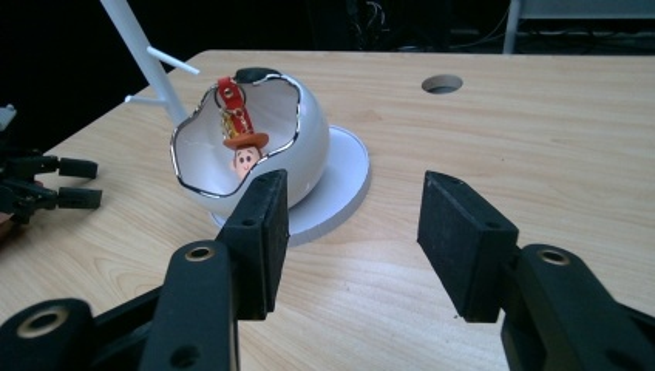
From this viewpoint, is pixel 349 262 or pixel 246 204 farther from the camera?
pixel 349 262

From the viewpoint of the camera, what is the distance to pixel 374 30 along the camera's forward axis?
173.3 cm

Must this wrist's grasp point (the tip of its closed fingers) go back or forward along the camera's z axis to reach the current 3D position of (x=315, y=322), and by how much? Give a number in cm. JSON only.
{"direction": "forward", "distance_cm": 12.2}

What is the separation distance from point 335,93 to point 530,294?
0.428m

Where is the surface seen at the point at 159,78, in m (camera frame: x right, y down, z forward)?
(-0.174, -0.112, 0.349)

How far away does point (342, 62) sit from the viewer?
20.88 inches

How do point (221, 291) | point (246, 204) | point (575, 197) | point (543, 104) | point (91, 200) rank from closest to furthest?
1. point (221, 291)
2. point (246, 204)
3. point (575, 197)
4. point (543, 104)
5. point (91, 200)

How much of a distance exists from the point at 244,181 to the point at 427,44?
1.847 m

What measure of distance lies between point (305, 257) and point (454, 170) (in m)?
0.158

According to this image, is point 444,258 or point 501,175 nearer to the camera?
point 444,258

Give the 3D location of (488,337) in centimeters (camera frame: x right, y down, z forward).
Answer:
(9.8, 9.3, 20.3)

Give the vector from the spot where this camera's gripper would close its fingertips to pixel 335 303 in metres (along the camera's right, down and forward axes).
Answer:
(-0.002, 0.079, 0.129)

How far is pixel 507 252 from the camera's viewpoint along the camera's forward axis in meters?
0.073

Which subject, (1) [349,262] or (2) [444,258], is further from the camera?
(1) [349,262]

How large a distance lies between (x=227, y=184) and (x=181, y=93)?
0.366 meters

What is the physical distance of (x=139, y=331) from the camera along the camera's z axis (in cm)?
6.4

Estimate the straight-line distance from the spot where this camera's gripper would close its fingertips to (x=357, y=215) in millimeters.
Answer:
186

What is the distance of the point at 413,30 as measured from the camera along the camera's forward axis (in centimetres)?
178.4

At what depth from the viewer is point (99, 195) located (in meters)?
0.387

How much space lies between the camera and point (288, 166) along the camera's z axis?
24.2 cm

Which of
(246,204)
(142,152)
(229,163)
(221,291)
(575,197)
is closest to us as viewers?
(221,291)

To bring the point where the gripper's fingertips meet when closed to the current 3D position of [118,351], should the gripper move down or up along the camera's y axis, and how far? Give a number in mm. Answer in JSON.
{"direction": "down", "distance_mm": 23}

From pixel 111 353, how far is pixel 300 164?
19.7cm

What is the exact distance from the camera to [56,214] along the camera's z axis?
1.332 ft

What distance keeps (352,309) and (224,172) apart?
0.172 m

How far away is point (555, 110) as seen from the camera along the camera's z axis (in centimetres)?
33.9

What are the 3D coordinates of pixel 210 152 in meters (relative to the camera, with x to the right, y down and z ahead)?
(-0.113, -0.032, 0.326)
